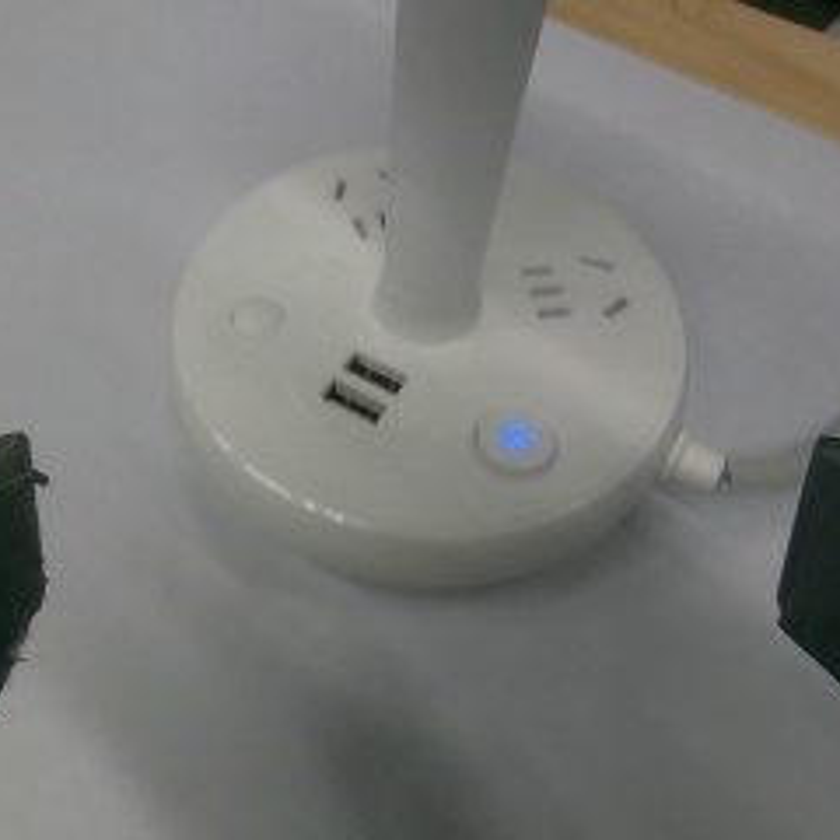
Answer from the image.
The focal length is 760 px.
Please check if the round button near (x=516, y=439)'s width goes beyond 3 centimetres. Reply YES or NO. NO
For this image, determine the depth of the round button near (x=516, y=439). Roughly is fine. 15 centimetres
